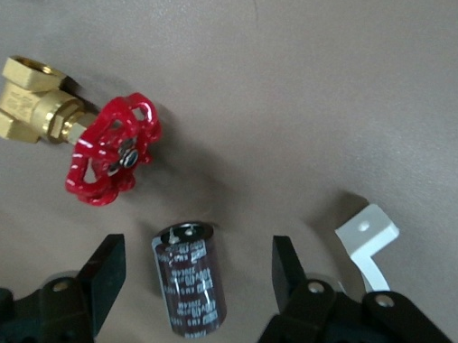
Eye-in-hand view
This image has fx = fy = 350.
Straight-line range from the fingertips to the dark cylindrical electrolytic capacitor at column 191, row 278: 0.4 in.
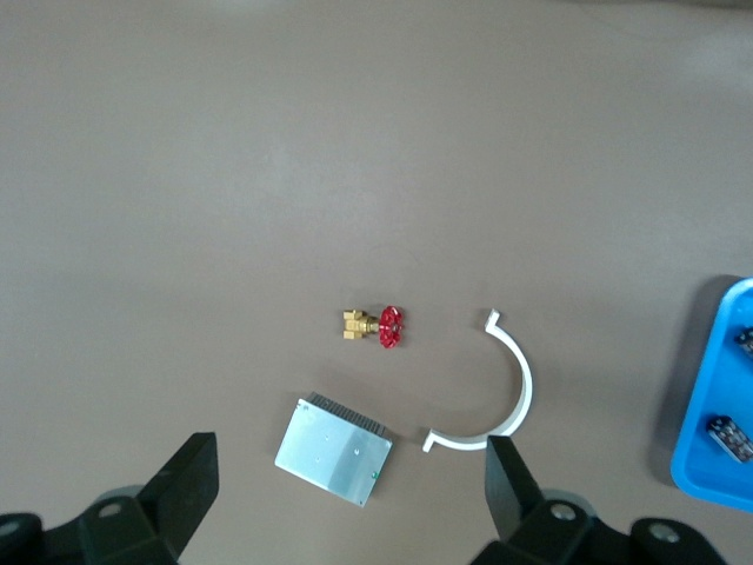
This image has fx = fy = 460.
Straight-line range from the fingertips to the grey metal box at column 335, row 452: 17.5 in.
